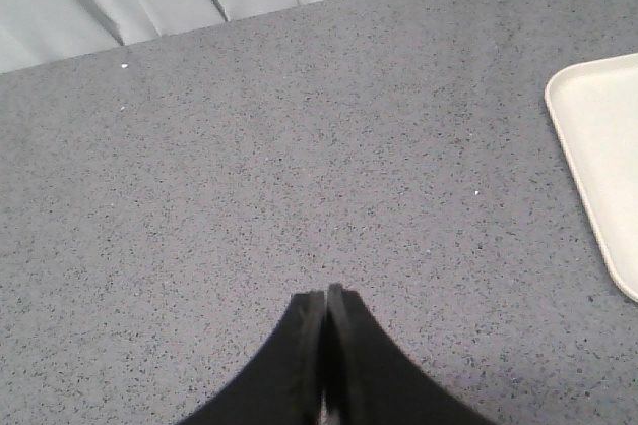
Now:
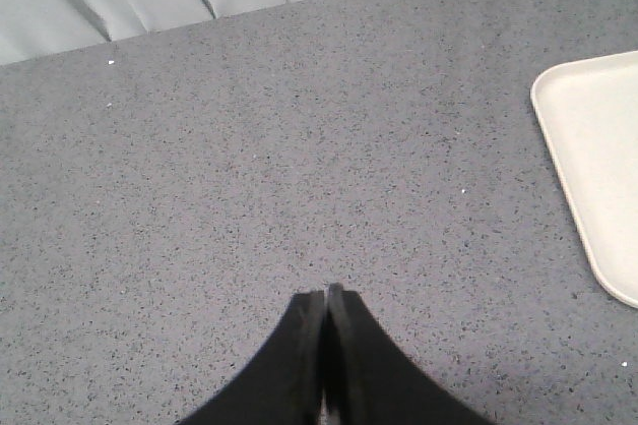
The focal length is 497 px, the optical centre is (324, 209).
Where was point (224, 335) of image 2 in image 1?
[237, 337]
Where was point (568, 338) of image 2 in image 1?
[584, 341]
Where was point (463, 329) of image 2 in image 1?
[477, 332]
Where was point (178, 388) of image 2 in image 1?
[191, 390]
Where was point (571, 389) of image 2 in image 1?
[587, 393]
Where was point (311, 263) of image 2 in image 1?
[323, 266]
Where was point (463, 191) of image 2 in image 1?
[477, 193]
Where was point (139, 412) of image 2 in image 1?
[153, 413]
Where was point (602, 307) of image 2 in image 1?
[619, 310]
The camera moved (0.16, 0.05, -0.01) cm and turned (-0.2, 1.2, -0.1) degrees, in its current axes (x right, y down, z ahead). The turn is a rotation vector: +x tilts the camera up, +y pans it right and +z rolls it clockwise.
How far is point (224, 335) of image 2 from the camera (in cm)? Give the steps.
In image 1: (237, 337)
Lens distortion: small
Corrected for the turn = (237, 337) rotated by (0.2, -1.2, 0.1) degrees = (226, 335)
Parallax in x = 226 − 224 = 2 px, too small to triangulate
Estimated depth ≈ 36.7 cm
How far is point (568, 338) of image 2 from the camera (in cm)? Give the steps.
In image 1: (584, 341)
Lens distortion: small
Corrected for the turn = (584, 341) rotated by (0.2, -1.2, 0.1) degrees = (570, 338)
Parallax in x = 570 − 568 = 2 px, too small to triangulate
Estimated depth ≈ 31.2 cm
